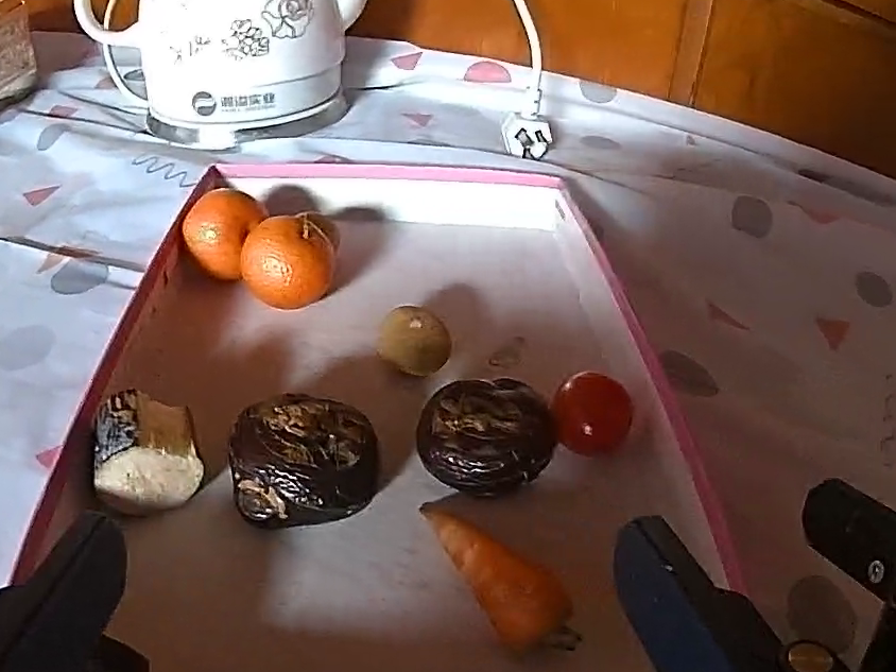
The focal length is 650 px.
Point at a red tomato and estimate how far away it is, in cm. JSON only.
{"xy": [595, 412], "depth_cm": 20.3}
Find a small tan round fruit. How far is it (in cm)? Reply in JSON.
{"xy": [414, 340], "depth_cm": 23.5}
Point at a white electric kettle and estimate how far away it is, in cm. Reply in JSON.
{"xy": [247, 19], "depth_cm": 37.1}
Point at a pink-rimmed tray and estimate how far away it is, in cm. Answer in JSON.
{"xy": [630, 327], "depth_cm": 23.2}
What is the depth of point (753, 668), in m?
0.060
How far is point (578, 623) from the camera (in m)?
0.164
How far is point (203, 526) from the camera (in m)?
0.186
